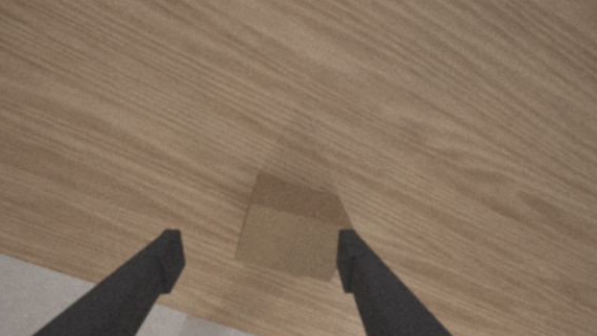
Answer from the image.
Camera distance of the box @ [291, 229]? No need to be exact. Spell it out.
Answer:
Twenty-three centimetres.
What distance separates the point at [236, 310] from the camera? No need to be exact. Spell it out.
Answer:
Thirty-five centimetres.
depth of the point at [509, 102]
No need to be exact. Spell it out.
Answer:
Twenty-eight centimetres.
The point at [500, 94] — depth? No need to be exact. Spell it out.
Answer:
Twenty-seven centimetres.
